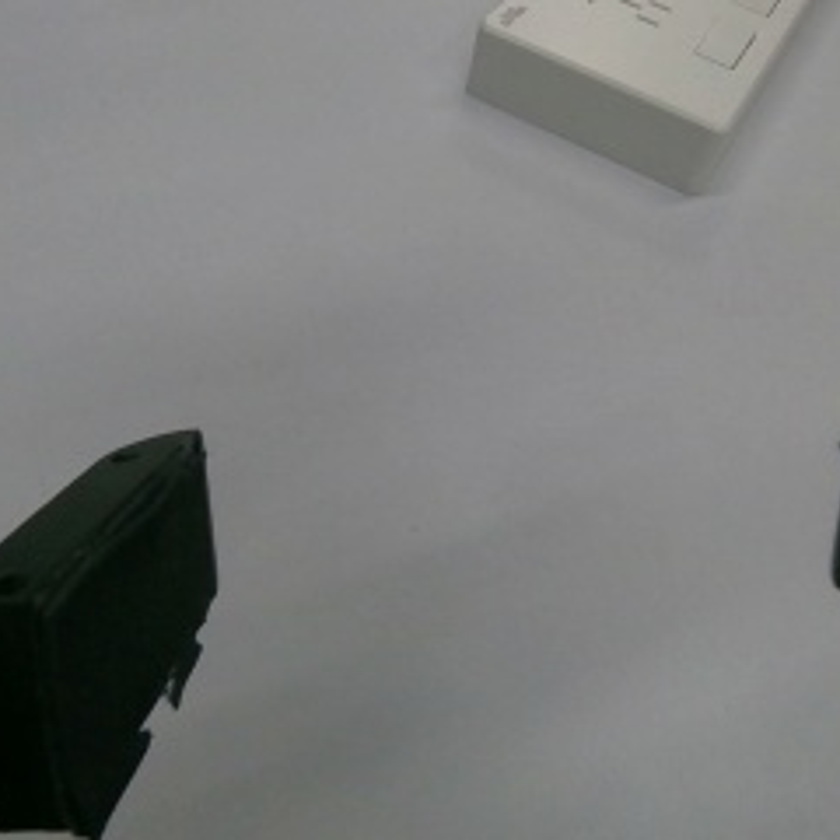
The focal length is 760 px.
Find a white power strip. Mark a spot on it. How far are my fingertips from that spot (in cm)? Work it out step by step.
Where the fingertips would meet: at (509, 471), depth ≈ 11.4 cm
White power strip: at (631, 75), depth ≈ 23.6 cm
Forward = object depth - fingertip depth = 23.6 - 11.4 = 12.2 cm
Right of the fingertips ≈ 4.9 cm
Down from the fingertips ≈ -11.5 cm
Straight-line distance = √(forward² + right² + down²) = √(12.2² + 4.9² + (-11.5)²) = 17.5 cm
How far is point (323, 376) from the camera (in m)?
0.189
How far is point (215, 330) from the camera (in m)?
0.193
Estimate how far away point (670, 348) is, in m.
0.208
